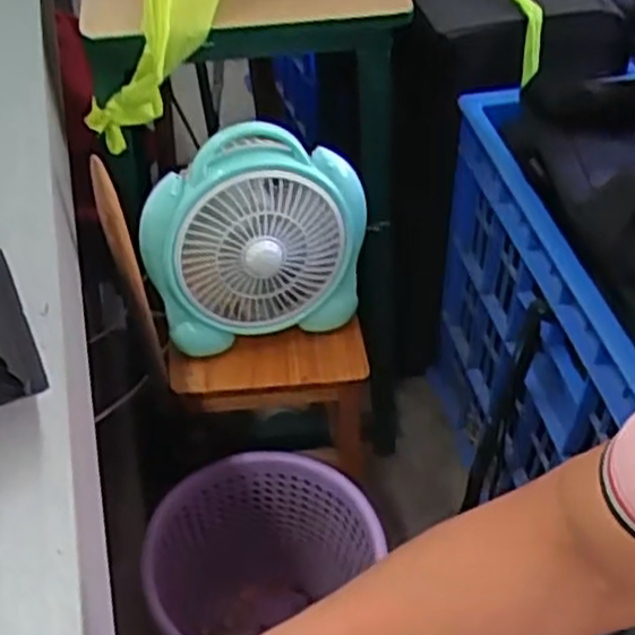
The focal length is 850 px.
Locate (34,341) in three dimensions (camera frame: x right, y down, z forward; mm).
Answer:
(-191, 16, 568)

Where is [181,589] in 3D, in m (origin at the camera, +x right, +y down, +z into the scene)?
(-0.180, 0.360, 1.106)

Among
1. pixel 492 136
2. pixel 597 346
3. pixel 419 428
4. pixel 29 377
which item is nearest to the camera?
pixel 29 377

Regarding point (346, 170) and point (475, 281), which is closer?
point (346, 170)

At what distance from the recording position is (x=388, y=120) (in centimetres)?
104.5

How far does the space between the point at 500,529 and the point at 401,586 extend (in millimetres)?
59

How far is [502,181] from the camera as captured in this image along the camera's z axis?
959 mm

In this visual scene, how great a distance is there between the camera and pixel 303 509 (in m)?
1.070

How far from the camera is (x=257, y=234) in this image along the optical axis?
0.877m

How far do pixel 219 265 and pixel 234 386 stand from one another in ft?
0.449

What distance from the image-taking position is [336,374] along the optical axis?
950mm

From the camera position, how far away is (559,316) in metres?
0.866

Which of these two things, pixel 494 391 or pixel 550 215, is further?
pixel 494 391

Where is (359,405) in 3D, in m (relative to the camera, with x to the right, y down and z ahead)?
(0.066, 0.141, 1.354)

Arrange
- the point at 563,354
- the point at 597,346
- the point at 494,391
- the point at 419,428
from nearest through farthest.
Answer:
the point at 597,346
the point at 563,354
the point at 494,391
the point at 419,428

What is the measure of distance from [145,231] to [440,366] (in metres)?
0.633

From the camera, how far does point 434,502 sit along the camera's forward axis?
1.344 m

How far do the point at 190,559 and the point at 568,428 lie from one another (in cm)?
50.9

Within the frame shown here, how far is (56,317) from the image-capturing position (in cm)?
58.1

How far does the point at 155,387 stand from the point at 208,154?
266mm

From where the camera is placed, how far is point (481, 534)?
389 mm

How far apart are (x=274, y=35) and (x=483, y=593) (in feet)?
2.106

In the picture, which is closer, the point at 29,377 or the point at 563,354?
the point at 29,377
